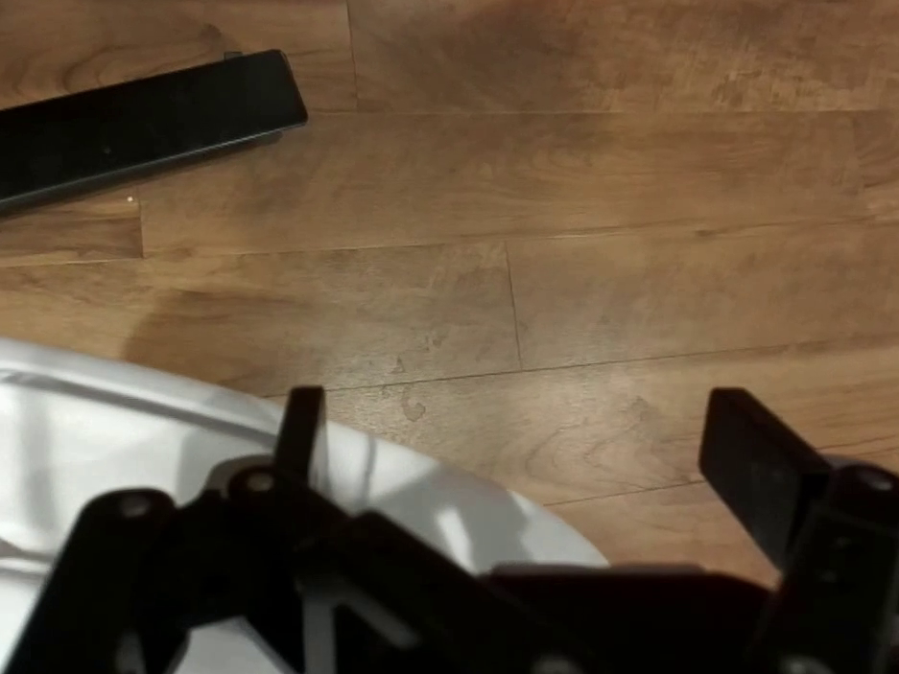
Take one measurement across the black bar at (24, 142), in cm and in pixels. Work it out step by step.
True span ≈ 8.5 cm
Edges: (15, 107), (40, 200)
Span in pixels = √((40 − 15)² + (200 − 107)²) = 96 px
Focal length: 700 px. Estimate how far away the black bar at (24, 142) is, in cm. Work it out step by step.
Depth = focal length × true span ÷ span in pixels = 700 × 8.5 ÷ 96 = 62.0 cm
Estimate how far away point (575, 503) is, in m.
0.787
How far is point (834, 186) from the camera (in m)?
0.909
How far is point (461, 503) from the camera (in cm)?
17.0
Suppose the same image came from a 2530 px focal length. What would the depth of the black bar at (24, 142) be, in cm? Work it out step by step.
Depth = focal length × true span ÷ span in pixels = 2530 × 8.5 ÷ 96 = 224.0 cm
